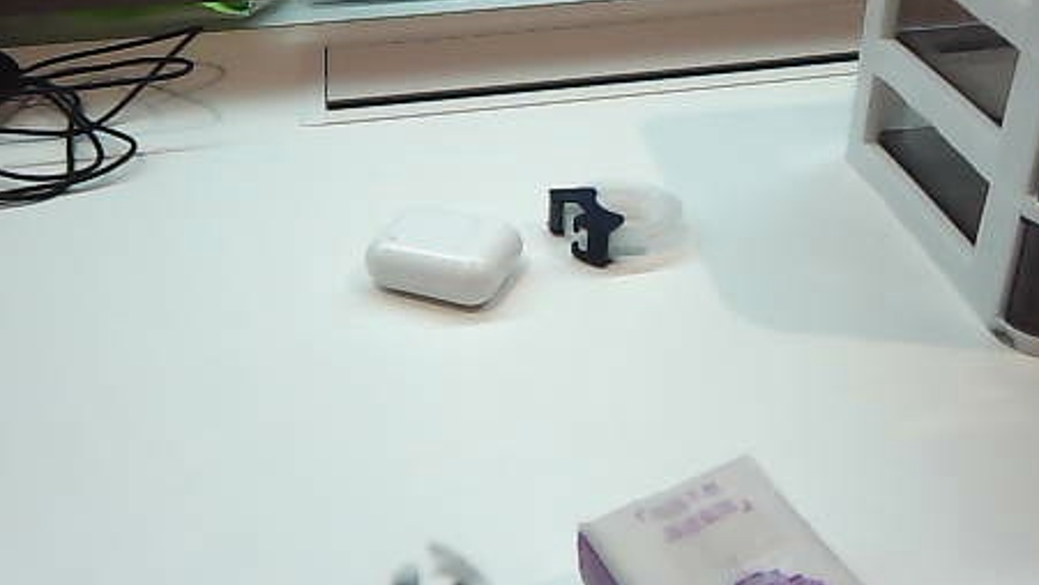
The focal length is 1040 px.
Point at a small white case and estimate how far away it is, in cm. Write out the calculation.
Pixel: (436, 252)
Edge pixels: (374, 239), (511, 269)
Apparent size = √((511 − 374)² + (269 − 239)²) = 140 px
Actual size ≈ 5.4 cm
Depth = focal length × actual size ÷ apparent size = 1040 × 5.4 ÷ 140 = 40.1 cm
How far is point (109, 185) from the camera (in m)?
0.483
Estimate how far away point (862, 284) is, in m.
0.403
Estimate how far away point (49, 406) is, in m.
0.349
